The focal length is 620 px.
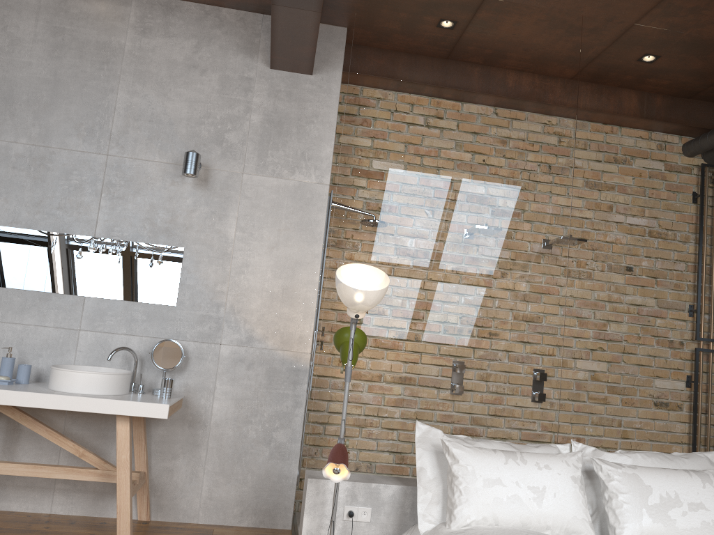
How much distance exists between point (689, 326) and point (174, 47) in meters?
3.72

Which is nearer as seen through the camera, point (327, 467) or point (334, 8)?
point (327, 467)

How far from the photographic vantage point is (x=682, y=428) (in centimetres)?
363

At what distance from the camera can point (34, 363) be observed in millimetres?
3785

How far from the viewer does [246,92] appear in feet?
13.6

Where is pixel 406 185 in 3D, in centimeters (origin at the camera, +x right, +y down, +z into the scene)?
(29, -47, 357)

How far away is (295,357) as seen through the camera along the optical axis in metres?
4.00

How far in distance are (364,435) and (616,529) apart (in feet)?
4.28

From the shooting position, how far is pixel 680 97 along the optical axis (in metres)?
3.88

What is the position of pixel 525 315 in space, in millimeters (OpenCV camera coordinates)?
(975, 281, 3582)

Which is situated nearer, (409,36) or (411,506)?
(411,506)

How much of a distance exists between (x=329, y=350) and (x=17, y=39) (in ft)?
9.40

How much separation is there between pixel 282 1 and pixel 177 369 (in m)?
2.30

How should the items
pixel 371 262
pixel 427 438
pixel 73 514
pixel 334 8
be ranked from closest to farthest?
pixel 427 438 < pixel 371 262 < pixel 73 514 < pixel 334 8

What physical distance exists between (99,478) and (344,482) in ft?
4.75

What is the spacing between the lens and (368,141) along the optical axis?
11.7ft

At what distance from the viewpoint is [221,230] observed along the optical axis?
13.2 ft

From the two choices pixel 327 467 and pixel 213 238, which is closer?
pixel 327 467

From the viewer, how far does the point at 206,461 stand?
12.6ft

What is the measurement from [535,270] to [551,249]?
163mm

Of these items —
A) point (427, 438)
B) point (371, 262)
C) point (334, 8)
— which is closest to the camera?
point (427, 438)

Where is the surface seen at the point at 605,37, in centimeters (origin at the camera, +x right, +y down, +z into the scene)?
(155, -144, 386)

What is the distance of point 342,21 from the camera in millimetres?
4236
